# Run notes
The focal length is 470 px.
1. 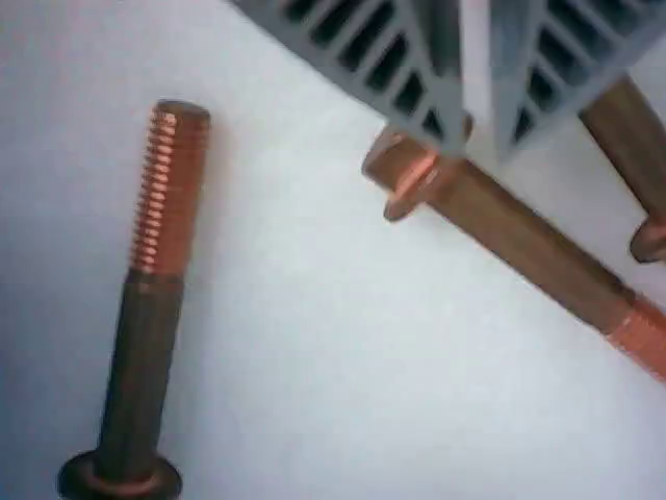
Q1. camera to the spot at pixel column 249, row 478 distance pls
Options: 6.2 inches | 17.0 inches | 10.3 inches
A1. 6.2 inches

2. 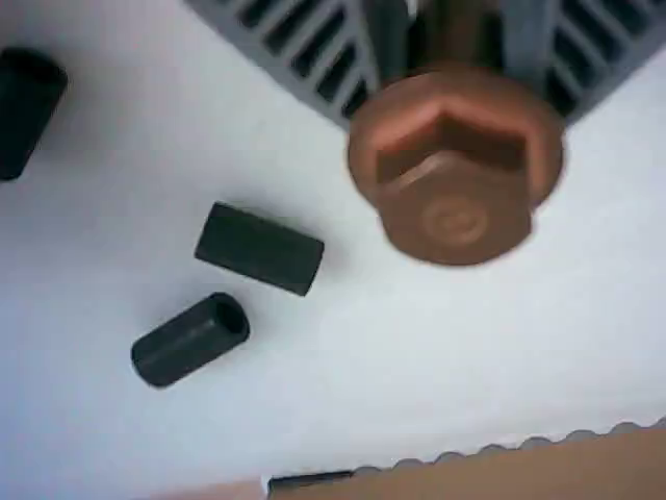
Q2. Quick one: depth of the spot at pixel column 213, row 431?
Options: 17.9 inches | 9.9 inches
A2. 9.9 inches

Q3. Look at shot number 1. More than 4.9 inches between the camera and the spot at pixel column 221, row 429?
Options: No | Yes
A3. Yes

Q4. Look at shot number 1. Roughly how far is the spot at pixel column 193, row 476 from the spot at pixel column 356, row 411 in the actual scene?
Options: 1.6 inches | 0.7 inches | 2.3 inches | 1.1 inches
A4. 2.3 inches

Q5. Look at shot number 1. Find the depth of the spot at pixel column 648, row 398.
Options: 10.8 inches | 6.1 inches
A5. 6.1 inches

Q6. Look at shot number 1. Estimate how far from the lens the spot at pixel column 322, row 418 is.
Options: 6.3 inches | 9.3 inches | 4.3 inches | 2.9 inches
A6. 6.3 inches

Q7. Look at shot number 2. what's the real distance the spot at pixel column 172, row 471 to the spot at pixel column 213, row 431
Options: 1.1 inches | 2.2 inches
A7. 1.1 inches

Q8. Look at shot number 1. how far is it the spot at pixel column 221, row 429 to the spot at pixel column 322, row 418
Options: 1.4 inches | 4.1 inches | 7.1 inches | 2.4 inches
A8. 1.4 inches

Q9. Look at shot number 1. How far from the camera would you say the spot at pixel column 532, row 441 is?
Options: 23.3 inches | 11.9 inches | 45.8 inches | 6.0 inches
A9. 6.0 inches

